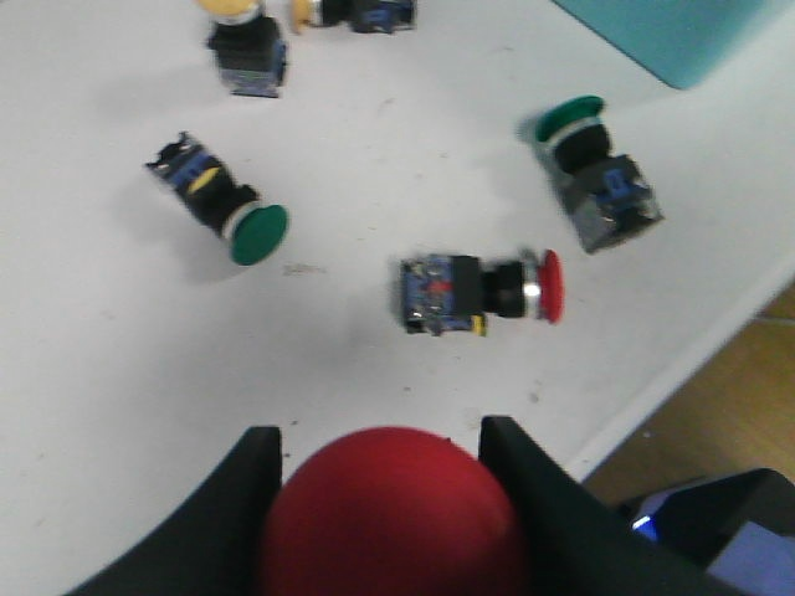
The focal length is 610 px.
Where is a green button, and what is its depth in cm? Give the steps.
Location: (257, 235)
Edges: (233, 259), (283, 209)
Apparent size = √((283 - 233)² + (259 - 209)²) = 71 px
True size ≈ 3.7 cm
Depth = focal length · true size / apparent size = 610 · 3.7 / 71 = 31.8 cm
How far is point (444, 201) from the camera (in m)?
0.345
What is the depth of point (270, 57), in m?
0.349
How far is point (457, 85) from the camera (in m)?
0.371
